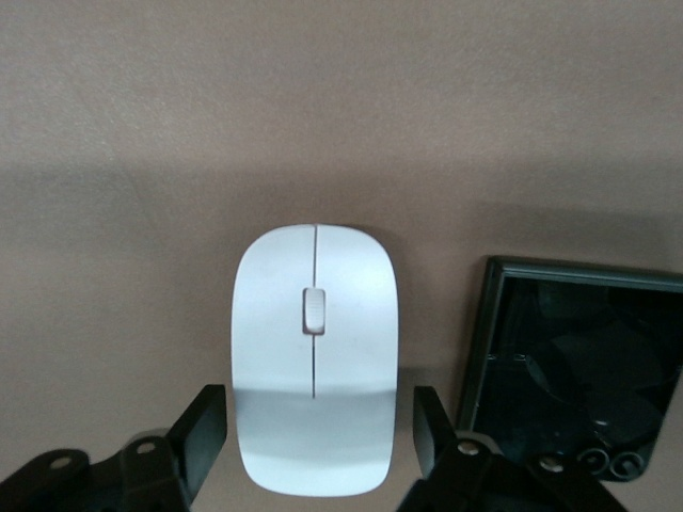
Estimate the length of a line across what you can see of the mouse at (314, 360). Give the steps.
Actual size: about 5.3 cm
Opposite edges: (232, 360), (397, 360)
Size in pixels = 397 - 232 = 165 px
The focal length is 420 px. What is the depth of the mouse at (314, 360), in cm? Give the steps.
Depth = focal length * actual size / size in pixels = 420 * 5.3 / 165 = 13.5 cm
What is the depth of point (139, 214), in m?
0.147
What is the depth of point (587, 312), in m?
0.143
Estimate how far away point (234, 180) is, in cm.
14.4
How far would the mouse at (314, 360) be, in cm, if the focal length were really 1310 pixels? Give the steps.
Depth = focal length * actual size / size in pixels = 1310 * 5.3 / 165 = 42.1 cm
